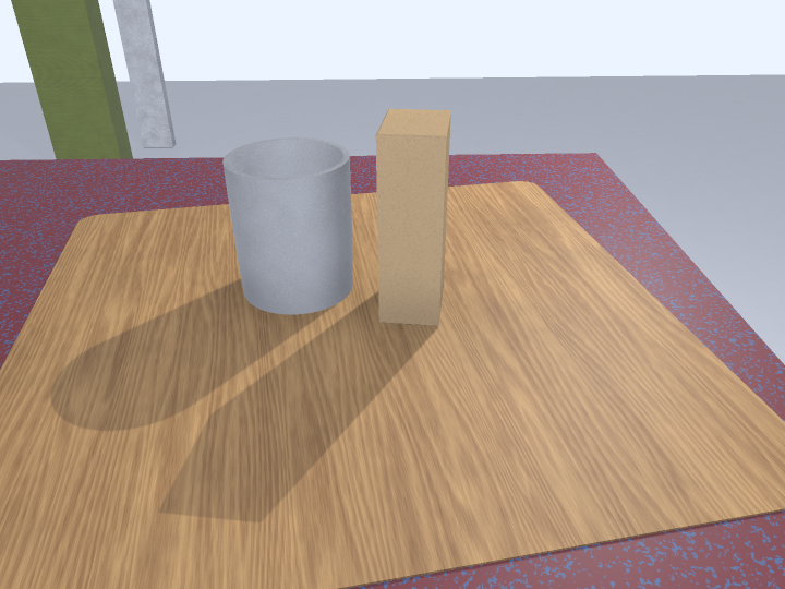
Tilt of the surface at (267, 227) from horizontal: 90 degrees
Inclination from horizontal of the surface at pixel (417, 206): 90 degrees
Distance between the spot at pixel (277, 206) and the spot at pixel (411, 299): 3.6 inches
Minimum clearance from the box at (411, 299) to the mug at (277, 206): 0.9 inches
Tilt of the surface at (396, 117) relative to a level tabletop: 0 degrees
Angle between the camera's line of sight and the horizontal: 31 degrees
